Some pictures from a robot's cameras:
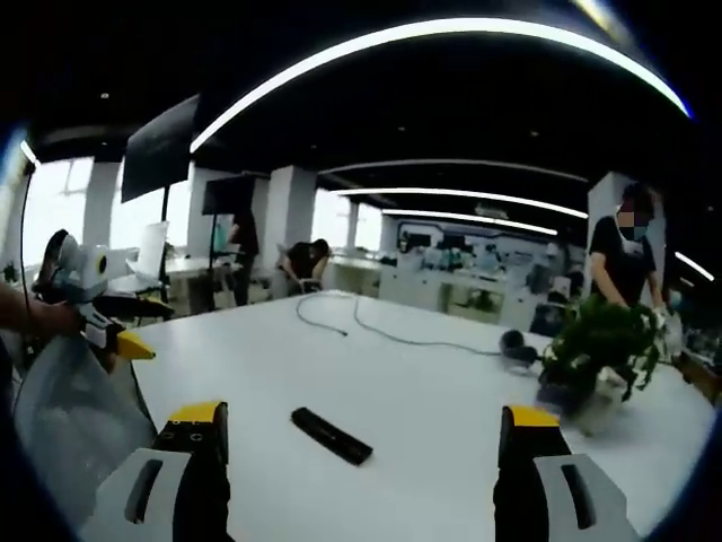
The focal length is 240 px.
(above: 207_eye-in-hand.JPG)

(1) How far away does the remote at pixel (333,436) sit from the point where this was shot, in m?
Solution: 0.31 metres
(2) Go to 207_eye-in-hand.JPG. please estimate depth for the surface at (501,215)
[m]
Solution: 4.42 metres
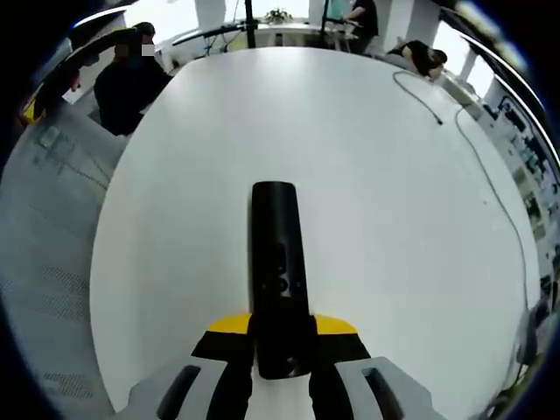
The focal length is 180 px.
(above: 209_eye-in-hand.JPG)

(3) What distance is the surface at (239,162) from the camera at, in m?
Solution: 0.18 metres
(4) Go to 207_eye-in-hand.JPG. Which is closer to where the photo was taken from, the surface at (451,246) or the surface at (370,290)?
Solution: the surface at (370,290)
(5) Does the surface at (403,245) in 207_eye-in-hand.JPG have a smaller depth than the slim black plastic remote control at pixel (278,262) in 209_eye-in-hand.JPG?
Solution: no
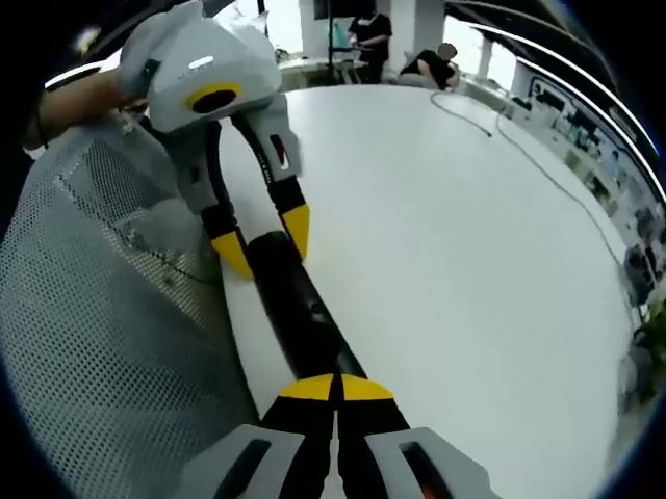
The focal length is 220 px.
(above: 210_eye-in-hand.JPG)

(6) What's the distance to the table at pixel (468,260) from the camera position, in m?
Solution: 0.19 metres
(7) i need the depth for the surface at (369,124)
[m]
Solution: 0.35 metres
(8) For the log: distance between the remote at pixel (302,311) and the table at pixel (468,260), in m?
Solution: 0.16 metres
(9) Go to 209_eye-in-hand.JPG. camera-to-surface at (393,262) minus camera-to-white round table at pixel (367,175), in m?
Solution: -0.04 metres
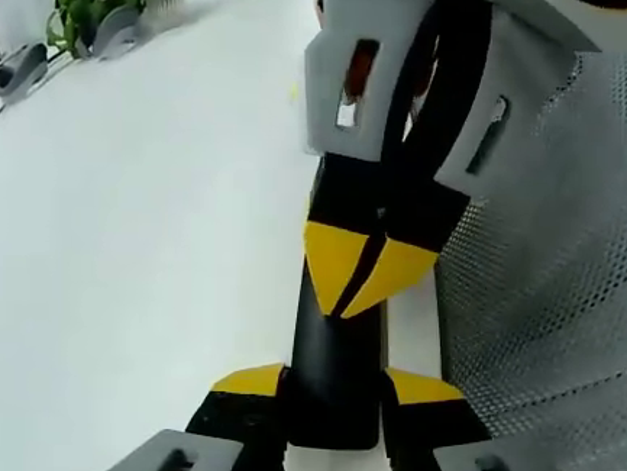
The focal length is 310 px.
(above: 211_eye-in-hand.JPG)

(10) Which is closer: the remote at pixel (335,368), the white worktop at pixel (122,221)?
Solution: the remote
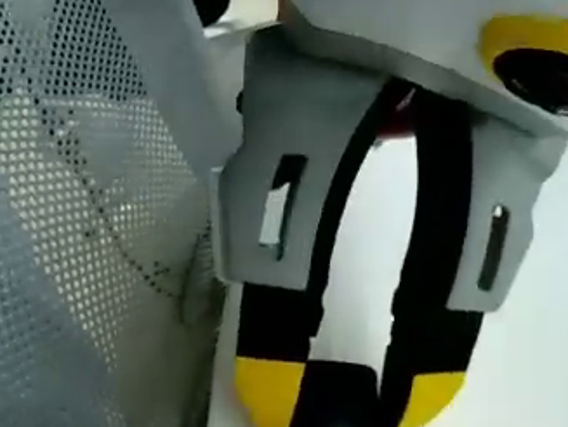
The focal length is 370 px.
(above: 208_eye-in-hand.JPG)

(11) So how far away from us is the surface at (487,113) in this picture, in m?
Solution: 0.08 metres
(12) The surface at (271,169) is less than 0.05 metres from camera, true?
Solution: no
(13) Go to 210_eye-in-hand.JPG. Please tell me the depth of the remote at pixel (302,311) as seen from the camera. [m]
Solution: 0.15 metres
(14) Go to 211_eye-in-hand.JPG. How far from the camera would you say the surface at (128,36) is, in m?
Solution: 0.39 metres
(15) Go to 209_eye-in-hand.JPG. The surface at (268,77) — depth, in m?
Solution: 0.27 metres
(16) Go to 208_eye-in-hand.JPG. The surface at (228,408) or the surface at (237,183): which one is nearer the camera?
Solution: the surface at (237,183)
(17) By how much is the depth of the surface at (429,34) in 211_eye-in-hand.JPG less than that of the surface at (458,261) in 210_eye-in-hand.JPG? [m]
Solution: 0.12 metres
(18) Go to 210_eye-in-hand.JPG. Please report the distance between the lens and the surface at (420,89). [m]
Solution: 0.62 metres
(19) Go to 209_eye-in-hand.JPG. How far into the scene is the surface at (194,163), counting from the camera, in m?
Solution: 0.18 metres
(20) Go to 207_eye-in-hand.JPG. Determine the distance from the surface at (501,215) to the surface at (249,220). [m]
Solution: 4.87 metres
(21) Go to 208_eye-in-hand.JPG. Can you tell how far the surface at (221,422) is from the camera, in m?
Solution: 0.13 metres
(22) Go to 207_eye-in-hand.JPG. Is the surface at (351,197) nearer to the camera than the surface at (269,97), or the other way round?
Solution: the surface at (269,97)
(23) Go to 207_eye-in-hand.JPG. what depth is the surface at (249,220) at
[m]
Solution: 2.29 metres
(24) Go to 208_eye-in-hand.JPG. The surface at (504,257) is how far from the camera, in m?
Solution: 0.09 metres
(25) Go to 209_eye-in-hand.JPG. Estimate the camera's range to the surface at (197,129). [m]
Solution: 0.21 metres
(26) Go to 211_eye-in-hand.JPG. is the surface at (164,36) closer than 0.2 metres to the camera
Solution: no
